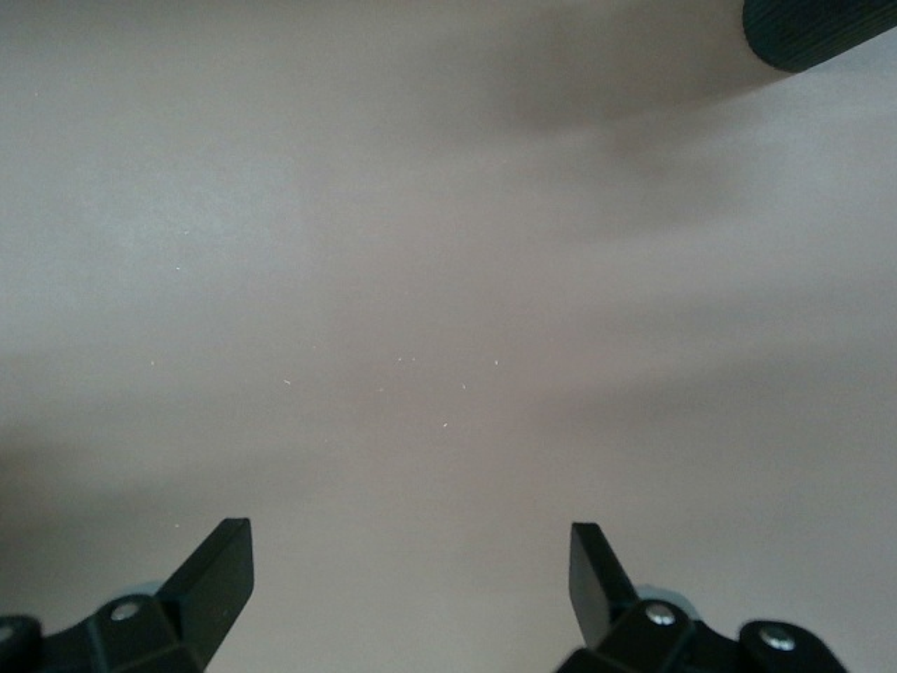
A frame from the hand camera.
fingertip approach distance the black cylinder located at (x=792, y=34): 26 centimeters
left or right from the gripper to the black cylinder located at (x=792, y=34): right
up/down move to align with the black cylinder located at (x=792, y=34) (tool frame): up: 25 centimeters
